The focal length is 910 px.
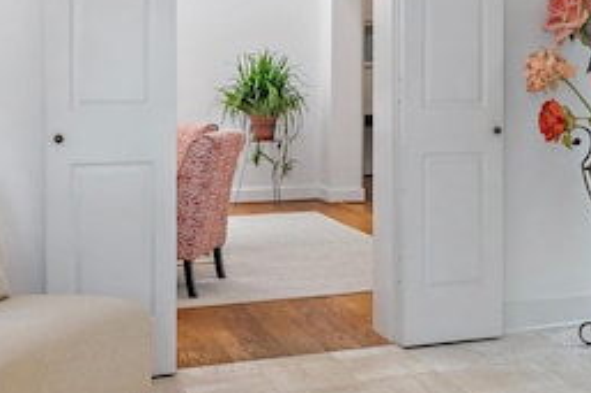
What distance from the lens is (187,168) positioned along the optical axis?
488 centimetres

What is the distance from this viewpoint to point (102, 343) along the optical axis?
268 cm

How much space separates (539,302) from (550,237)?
0.30 meters

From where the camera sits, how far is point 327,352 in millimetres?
3882

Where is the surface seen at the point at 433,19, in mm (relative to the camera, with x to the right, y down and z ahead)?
(589, -755, 3792)

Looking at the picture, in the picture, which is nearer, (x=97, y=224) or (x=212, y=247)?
(x=97, y=224)

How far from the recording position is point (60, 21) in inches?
134

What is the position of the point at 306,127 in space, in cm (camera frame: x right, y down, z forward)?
(12, -66, 866)

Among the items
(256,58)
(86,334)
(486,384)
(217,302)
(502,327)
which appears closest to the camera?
(86,334)

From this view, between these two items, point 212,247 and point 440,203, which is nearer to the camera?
point 440,203

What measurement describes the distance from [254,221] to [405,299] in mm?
3618

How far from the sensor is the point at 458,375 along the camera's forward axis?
11.6 ft

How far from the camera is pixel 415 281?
153 inches

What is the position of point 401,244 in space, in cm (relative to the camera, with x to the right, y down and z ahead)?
(45, 20, 387)

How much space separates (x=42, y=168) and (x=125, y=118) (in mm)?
355

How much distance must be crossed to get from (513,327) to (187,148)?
196cm

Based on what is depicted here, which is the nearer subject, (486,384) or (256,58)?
(486,384)

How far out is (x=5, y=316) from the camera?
2.66m

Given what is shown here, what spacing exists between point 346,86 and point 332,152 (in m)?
0.64

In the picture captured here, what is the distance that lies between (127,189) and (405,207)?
1.14 m

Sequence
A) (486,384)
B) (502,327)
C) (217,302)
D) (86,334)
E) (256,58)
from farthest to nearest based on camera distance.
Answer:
(256,58) → (217,302) → (502,327) → (486,384) → (86,334)

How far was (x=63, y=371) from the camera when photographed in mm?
2528

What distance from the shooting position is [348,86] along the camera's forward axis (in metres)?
8.49
